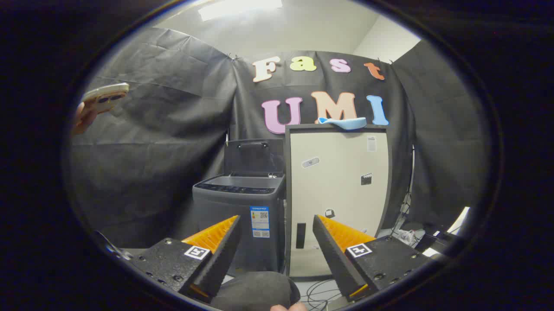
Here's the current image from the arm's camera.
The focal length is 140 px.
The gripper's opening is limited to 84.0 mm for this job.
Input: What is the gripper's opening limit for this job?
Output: The gripper's opening is limited to 84.0 mm.
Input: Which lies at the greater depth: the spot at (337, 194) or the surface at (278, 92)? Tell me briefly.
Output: The surface at (278, 92), it's more distant.
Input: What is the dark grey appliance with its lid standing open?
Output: A top-loading washing machine.
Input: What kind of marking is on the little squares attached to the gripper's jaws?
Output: Black-and-white square marker patterns.
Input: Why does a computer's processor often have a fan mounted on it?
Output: The fan carries away heat so the processor doesn't get too hot and slow down.
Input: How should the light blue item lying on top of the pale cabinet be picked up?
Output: Grip it gently from above and lift it straight up so it doesn't slide off the edge.
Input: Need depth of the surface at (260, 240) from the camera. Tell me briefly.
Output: Approximately 40.2 centimeters.
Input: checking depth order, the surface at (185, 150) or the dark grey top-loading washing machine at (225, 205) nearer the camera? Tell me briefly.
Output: Closer: the dark grey top-loading washing machine at (225, 205)
